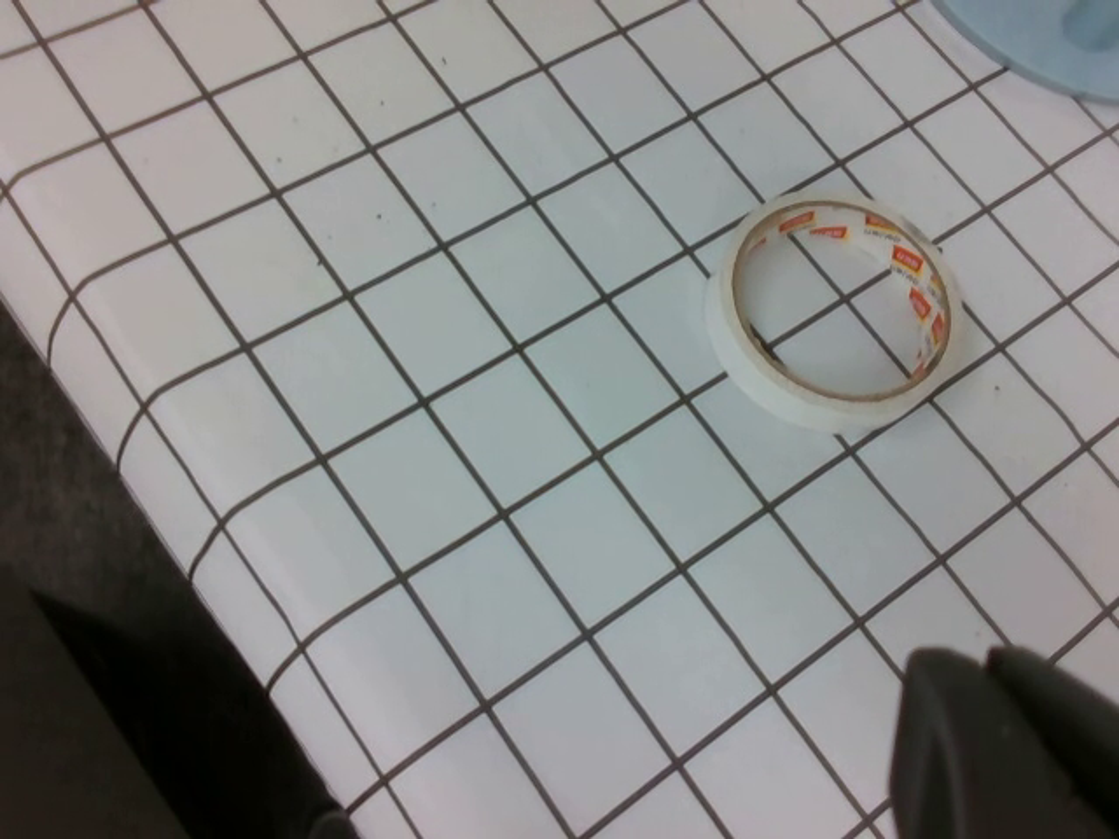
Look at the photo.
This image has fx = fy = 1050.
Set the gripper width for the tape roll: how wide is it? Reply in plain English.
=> 8.8cm, roughly.
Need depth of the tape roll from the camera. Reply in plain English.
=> Depth: 39.7cm.
